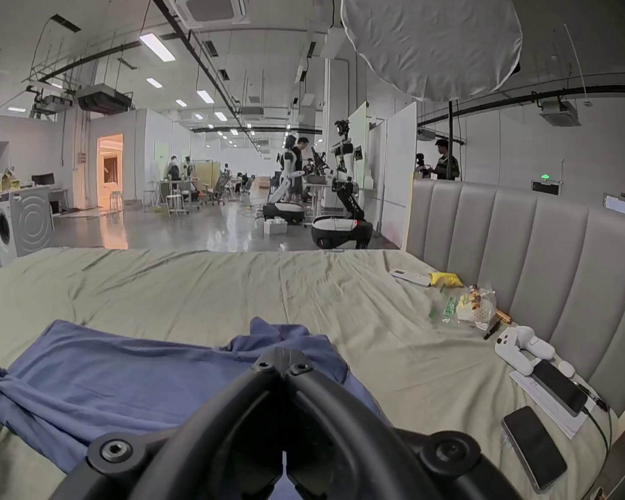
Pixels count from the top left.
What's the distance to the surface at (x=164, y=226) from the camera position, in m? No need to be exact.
3.76 meters

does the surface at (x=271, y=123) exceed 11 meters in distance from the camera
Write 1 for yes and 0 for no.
0

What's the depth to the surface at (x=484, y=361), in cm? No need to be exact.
39 centimeters

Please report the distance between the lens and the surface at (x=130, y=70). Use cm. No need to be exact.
430 centimeters

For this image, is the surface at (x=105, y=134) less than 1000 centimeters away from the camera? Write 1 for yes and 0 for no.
1

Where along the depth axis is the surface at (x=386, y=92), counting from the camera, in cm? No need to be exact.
582 centimeters

